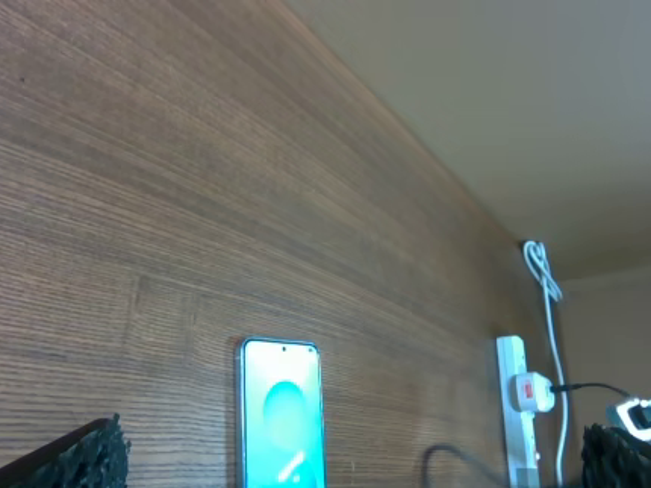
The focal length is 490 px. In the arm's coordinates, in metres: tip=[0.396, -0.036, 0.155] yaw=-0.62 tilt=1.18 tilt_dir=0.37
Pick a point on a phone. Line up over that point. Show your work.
Phone: pixel (280, 373)
Going straight down, the gripper lands at: (4, 468)
Gap right in the image ≈ 0.138 m
Gap up in the image ≈ 0.064 m
Image right, in the arm's axes = (cos(yaw), sin(yaw)) = (cos(-0.62), sin(-0.62)) = (0.814, -0.581)
Image up, in the arm's axes = (-sin(yaw), cos(yaw)) = (0.581, 0.814)
Move = gap right × image right + gap up × image up = 0.138 × (0.814, -0.581) + 0.064 × (0.581, 0.814) = (0.150, -0.028) m
Target = tip + move = (0.396, -0.036) + (0.150, -0.028) = (0.546, -0.064) m
Distance to move = √(0.150² + (-0.028)²) = 0.153 m
Lined up before moving (within 0.02 m)? 0.153 ≥ 0.02, so no
